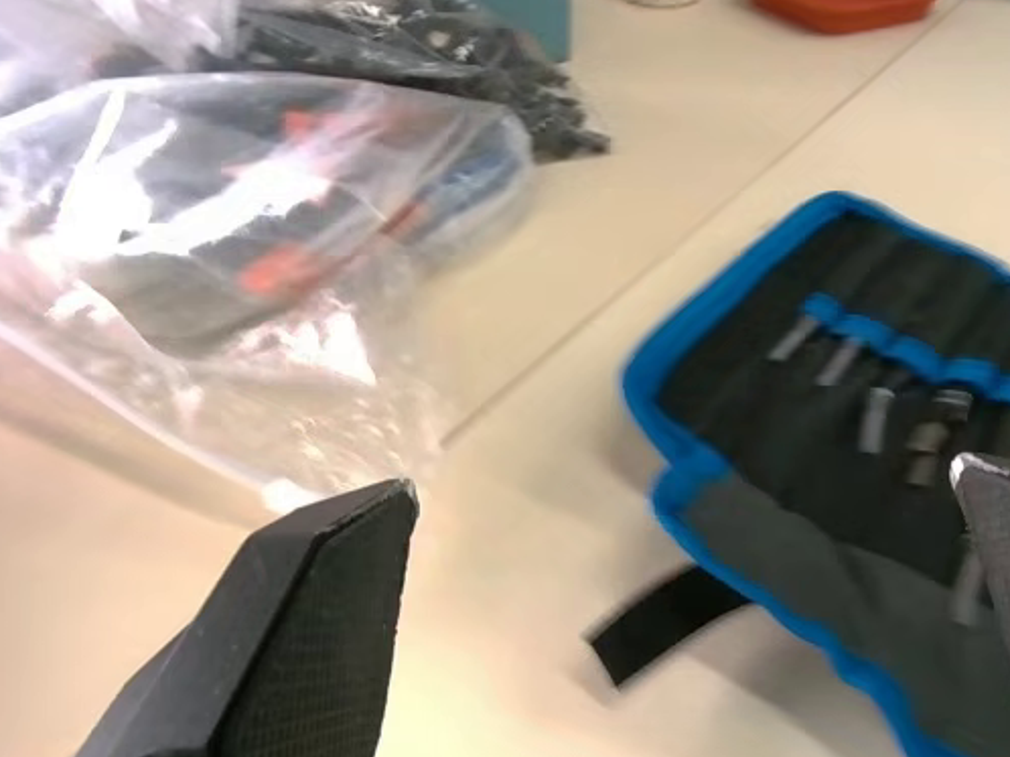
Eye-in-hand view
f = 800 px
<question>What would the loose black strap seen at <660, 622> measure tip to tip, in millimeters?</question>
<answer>33 millimeters</answer>
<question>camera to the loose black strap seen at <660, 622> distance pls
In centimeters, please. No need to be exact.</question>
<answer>18 centimeters</answer>
